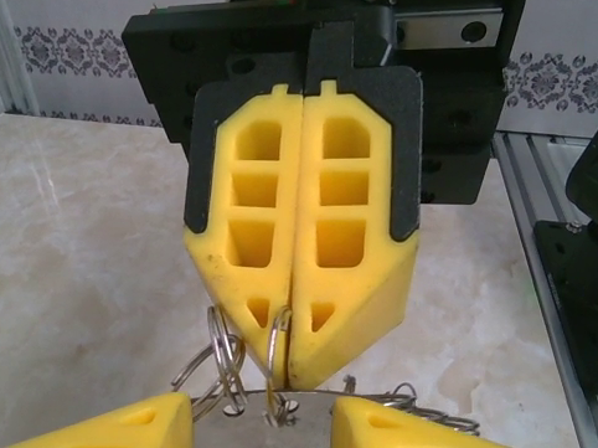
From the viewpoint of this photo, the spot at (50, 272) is 44 cm away.
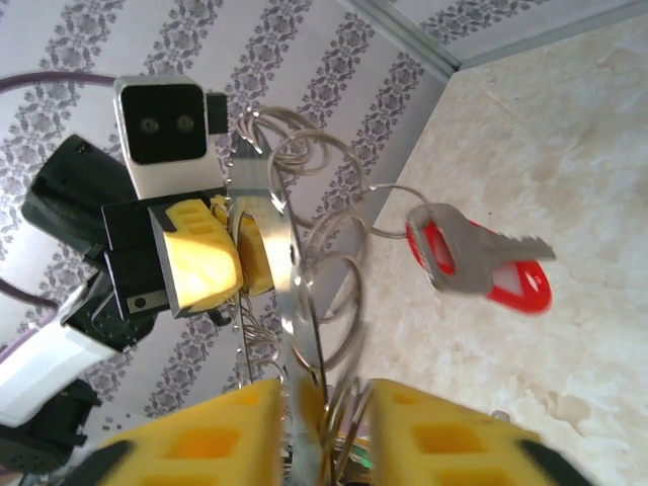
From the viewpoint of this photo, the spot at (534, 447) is 6 cm away.
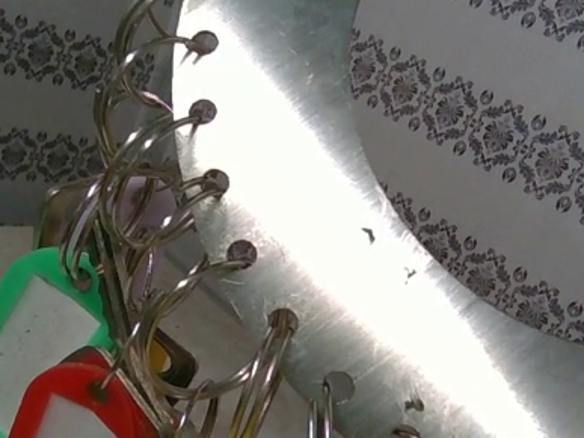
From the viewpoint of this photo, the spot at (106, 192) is 9 cm away.
